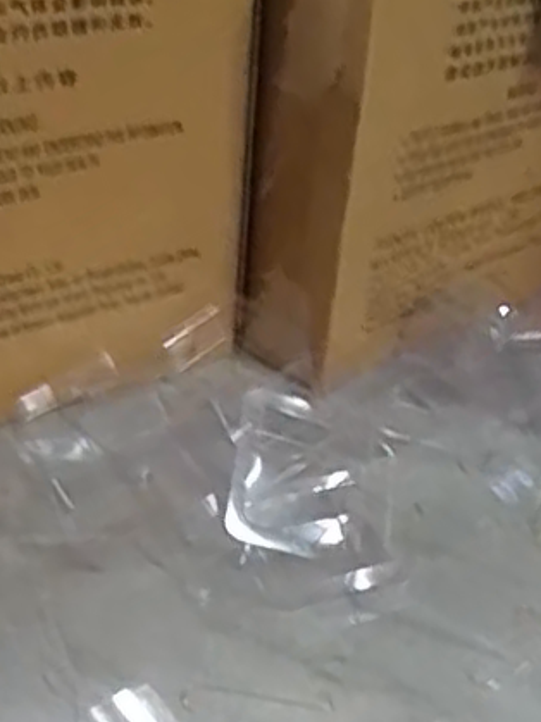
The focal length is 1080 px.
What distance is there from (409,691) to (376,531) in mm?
92

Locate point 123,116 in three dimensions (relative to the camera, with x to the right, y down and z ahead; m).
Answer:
(-0.074, -0.123, 0.546)

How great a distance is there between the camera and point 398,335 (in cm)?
67.4

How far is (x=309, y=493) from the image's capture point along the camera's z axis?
53.9 centimetres

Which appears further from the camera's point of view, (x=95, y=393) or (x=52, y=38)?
(x=95, y=393)

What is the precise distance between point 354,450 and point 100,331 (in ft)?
0.520

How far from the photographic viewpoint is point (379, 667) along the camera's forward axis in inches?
18.47

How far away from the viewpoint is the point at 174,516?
21.09 inches

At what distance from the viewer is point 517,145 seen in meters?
0.673

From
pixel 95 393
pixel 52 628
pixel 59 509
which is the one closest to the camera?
pixel 52 628

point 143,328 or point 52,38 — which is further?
point 143,328

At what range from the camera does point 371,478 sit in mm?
563

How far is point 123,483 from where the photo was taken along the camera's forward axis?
0.551 metres

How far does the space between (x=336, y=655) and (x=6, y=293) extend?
0.249 m

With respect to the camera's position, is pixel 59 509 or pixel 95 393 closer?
pixel 59 509

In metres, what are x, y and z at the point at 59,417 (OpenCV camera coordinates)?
(-0.118, 0.032, 0.602)

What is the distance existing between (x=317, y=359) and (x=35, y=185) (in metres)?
0.186

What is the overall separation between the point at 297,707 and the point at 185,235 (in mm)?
274

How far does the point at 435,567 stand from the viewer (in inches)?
20.59

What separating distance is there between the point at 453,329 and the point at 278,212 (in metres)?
0.154

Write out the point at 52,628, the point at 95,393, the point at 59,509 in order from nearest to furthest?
the point at 52,628
the point at 59,509
the point at 95,393

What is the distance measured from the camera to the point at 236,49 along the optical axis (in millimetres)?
563

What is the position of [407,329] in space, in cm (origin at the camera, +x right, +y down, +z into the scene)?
(8.6, -1.9, 67.6)
